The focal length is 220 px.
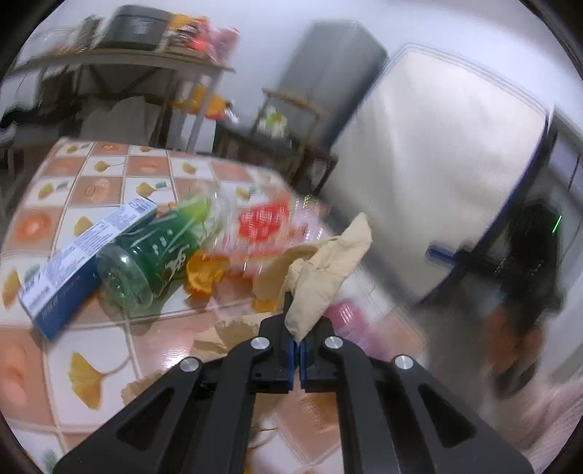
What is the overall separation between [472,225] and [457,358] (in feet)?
2.978

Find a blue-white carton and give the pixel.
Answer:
(84, 262)

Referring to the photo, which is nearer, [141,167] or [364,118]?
[141,167]

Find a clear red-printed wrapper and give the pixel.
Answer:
[270,225]

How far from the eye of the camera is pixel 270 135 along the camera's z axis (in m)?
1.294

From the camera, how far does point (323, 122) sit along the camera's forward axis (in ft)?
5.864

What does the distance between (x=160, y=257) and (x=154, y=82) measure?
166.6 cm

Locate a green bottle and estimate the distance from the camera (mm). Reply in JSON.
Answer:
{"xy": [157, 255], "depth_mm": 167}

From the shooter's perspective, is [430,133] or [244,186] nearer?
[244,186]

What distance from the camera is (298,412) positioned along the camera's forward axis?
0.554ft

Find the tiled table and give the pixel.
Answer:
(73, 174)

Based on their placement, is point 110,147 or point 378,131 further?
point 378,131

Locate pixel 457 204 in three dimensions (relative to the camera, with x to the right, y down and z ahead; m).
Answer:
(1.084, -0.266, 1.146)

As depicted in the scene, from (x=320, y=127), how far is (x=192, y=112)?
3.647ft

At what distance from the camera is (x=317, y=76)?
144.1 centimetres

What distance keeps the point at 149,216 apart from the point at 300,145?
1.227 m

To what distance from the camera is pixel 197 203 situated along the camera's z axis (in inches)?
9.24

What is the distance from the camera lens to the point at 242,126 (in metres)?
1.201

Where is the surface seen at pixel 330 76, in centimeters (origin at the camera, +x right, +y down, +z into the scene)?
(32.3, -138.9, 144.2)

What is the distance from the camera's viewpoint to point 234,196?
16.19 inches

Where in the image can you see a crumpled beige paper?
(321, 269)

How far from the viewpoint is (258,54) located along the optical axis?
1503mm
